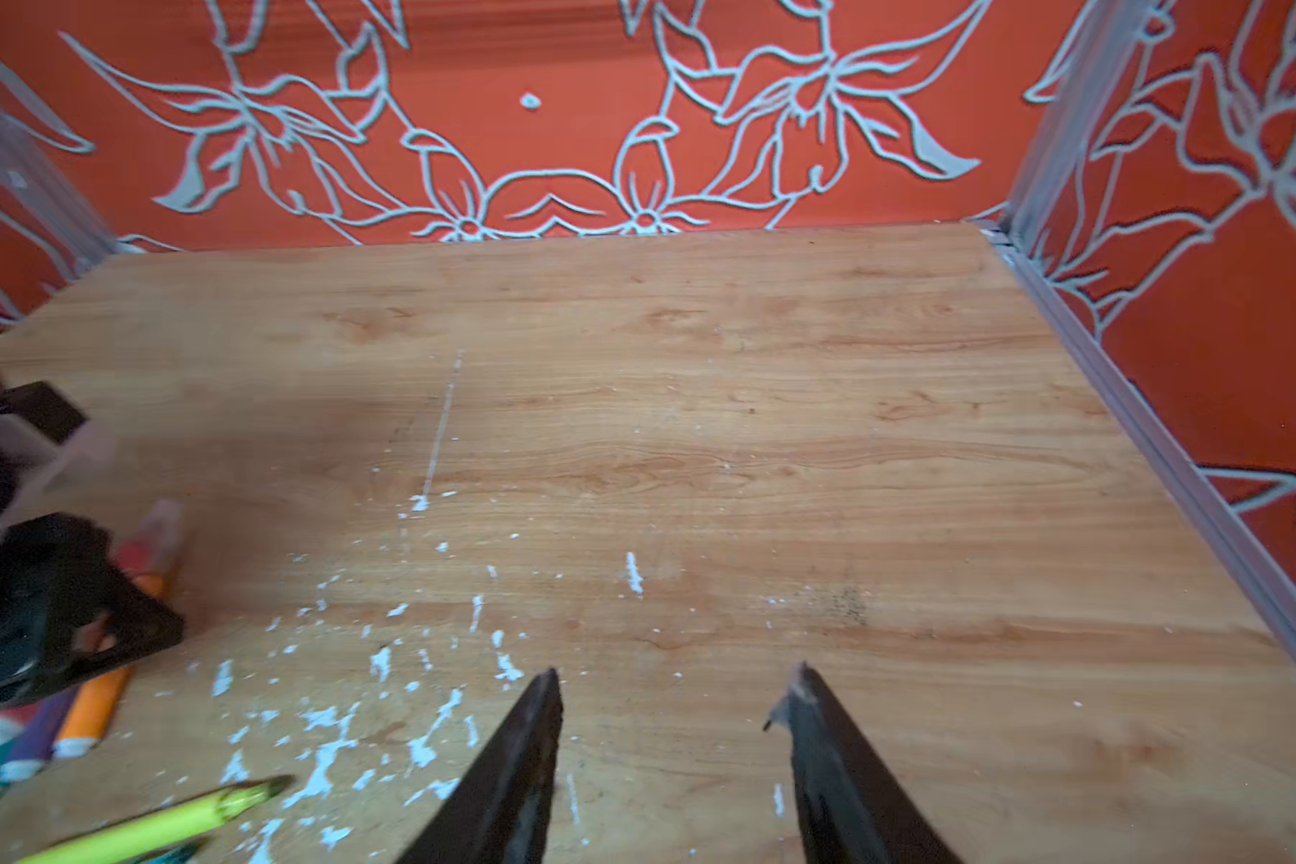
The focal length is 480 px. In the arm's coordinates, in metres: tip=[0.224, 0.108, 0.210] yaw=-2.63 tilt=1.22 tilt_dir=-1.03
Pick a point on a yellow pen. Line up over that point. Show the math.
Yellow pen: at (151, 832)
Going straight down, the gripper lands at: (711, 818)
Error right in the image ≈ -0.277 m
Error up in the image ≈ -0.001 m
Image right, in the arm's axes = (cos(yaw), sin(yaw)) = (cos(-2.63), sin(-2.63)) = (-0.872, -0.490)
Image up, in the arm's axes = (-sin(yaw), cos(yaw)) = (0.490, -0.872)
Move = error right × image right + error up × image up = -0.277 × (-0.872, -0.490) + (-0.001) × (0.490, -0.872) = (0.241, 0.137) m
New position = tip + move = (0.224, 0.108) + (0.241, 0.137) = (0.465, 0.245) m
Length of the move = √(0.241² + 0.137²) = 0.277 m
Lined up before moving (within 0.02 m)? 0.277 ≥ 0.02, so no
